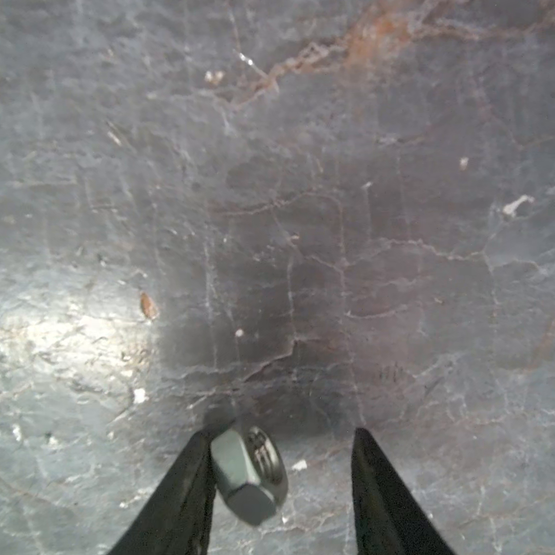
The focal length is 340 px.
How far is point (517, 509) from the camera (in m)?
0.123
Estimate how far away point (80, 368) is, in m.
0.088
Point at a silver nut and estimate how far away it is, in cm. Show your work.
Location: (246, 460)
Opposite edges: (218, 488), (280, 457)
Size in pixels = √((280 - 218)² + (488 - 457)²) = 69 px
True size ≈ 1.8 cm
Depth = focal length × true size / size in pixels = 340 × 1.8 / 69 = 8.9 cm
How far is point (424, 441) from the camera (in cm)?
10.9
